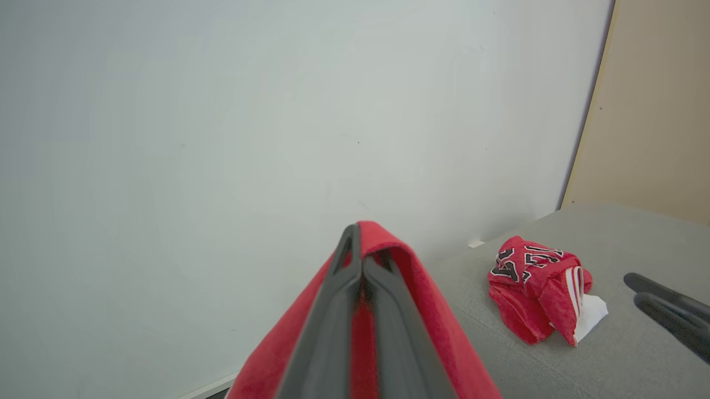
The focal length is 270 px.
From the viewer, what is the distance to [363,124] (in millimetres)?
640

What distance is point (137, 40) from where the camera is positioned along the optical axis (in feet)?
1.221

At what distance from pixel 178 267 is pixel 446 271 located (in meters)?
0.552

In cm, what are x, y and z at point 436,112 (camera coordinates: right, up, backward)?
(22.8, 28.3, -76.3)

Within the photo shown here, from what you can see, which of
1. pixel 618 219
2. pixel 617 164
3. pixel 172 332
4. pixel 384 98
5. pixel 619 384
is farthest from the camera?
pixel 617 164

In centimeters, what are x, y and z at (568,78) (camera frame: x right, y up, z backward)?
(93.5, 58.9, -114.5)

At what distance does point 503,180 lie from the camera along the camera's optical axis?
1.098 metres

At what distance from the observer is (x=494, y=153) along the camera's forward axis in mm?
996

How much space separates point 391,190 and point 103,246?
2.043 feet

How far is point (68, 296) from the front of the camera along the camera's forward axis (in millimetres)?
414

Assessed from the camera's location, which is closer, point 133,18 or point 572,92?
point 133,18

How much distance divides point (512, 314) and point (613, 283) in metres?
0.246

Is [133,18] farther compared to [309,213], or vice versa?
[309,213]

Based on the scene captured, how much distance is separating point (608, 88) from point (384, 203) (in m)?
1.201

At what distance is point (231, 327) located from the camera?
60.3cm

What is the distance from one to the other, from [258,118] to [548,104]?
3.928ft

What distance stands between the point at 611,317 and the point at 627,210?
1.805 ft

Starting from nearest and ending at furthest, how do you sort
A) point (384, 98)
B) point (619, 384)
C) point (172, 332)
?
point (619, 384) → point (172, 332) → point (384, 98)

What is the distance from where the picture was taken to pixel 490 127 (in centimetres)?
93.2

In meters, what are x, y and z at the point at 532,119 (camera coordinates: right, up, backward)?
(0.714, 0.374, -1.075)

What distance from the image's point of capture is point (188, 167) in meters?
0.463

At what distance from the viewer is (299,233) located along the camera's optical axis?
63.1 cm

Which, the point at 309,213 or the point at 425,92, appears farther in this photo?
the point at 425,92
